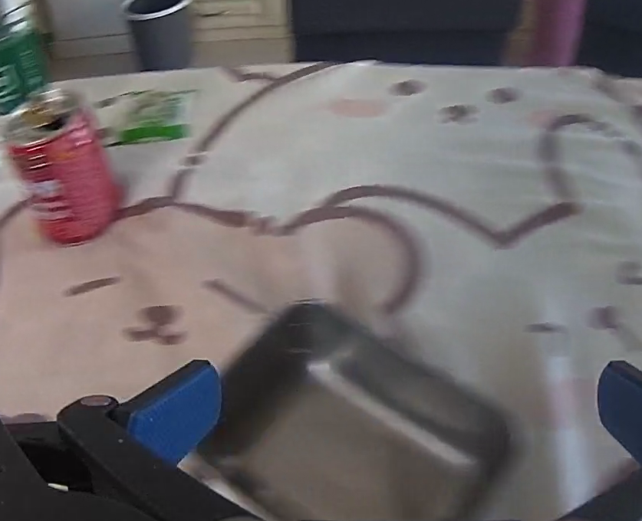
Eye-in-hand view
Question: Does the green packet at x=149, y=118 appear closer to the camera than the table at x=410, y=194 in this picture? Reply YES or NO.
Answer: NO

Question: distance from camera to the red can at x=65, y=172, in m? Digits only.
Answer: 0.343

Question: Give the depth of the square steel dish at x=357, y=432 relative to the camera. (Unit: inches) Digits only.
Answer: 11.6

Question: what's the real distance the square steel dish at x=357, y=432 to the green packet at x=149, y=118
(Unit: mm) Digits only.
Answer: 324

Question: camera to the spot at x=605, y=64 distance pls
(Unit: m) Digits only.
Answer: 0.964

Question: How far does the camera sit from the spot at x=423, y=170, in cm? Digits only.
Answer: 42.2

